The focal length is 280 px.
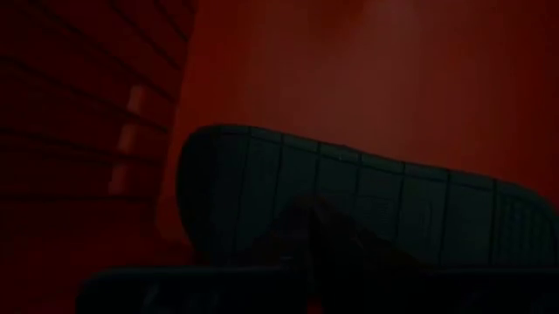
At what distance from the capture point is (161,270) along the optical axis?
3.5cm

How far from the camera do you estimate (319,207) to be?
90 millimetres

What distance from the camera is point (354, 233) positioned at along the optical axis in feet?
0.233

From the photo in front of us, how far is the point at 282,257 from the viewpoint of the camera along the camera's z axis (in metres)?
0.059

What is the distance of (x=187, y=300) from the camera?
3.6 cm

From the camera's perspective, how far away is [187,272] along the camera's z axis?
1.36 inches
